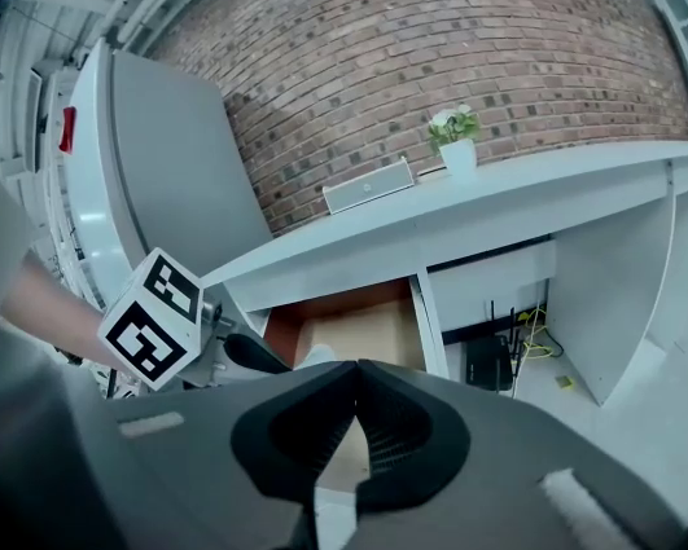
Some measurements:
Prompt: Please tell me the depth of the point at (360,255) as seen from the camera. Answer in cm. Tell me briefly.
Response: It's about 23 cm away.

Prompt: Where in the image do you see the open drawer, and how far from the camera (in cm)? If something is missing from the image, reply 'can't see it'.
Response: (363,322), 38 cm

